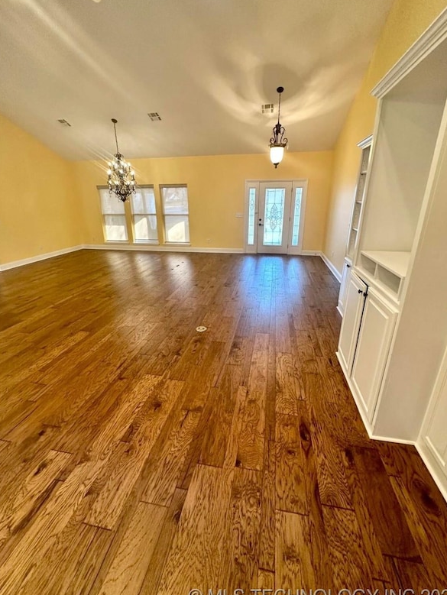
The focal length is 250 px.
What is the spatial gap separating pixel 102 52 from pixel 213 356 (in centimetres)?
465

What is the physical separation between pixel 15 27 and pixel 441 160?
5414mm

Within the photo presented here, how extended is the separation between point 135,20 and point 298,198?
16.1 ft

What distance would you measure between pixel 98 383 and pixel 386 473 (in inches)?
85.0

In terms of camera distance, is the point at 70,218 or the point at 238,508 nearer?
the point at 238,508

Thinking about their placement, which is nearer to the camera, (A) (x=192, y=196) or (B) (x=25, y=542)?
(B) (x=25, y=542)

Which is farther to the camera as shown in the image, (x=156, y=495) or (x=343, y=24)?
(x=343, y=24)

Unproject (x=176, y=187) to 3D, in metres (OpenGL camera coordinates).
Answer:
(-1.37, 3.23, -7.32)

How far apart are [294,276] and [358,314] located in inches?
131

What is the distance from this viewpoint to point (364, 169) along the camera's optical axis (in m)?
3.22

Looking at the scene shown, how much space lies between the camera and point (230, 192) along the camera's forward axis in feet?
23.0

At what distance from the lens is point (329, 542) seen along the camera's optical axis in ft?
3.92

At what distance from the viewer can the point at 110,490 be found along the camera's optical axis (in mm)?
1407

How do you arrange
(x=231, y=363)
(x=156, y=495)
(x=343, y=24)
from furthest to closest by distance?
(x=343, y=24) → (x=231, y=363) → (x=156, y=495)

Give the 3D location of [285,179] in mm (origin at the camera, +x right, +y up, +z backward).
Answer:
(1632, 3129, -6658)

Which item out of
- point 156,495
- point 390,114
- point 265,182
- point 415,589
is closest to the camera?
point 415,589

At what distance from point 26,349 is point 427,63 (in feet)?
12.8

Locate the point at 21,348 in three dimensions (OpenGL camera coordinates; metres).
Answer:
(-2.16, -0.54, -2.71)

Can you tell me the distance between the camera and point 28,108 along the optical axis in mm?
5156

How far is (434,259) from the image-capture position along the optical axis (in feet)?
4.33

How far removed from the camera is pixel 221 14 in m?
2.93

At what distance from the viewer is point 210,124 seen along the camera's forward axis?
5.35m

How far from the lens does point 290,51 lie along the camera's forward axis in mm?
3359
